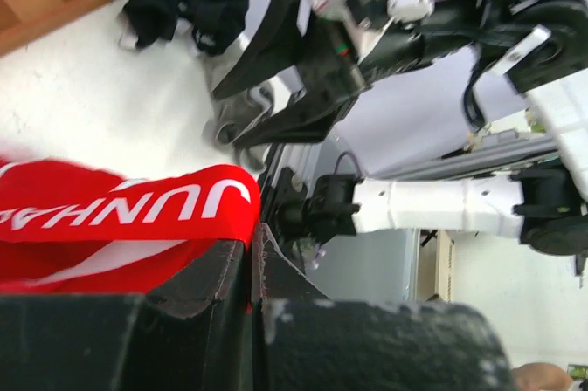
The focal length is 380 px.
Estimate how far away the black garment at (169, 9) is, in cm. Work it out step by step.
Actual span: about 15.3 cm
Opposite edges: (125, 5), (244, 17)
Span in pixels = sqrt((244 - 125)^2 + (17 - 5)^2) = 120 px
Depth = focal length * actual span / span in pixels = 380 * 15.3 / 120 = 48.5 cm
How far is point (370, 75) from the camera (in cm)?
26.6
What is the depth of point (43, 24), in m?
0.362
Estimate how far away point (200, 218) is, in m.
0.136
